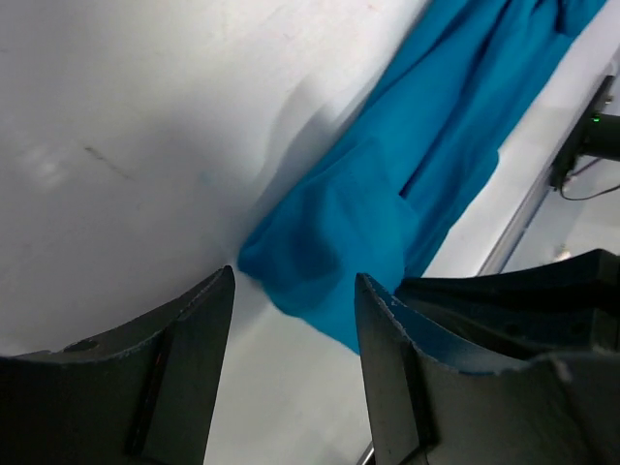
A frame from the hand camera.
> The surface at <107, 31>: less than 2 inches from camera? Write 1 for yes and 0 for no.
0
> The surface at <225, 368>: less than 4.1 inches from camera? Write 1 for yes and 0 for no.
0
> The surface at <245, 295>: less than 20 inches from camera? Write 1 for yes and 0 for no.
1
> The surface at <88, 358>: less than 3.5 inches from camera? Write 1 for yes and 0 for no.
1
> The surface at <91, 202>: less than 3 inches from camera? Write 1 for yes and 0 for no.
0
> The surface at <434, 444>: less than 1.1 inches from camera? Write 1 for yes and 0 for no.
0
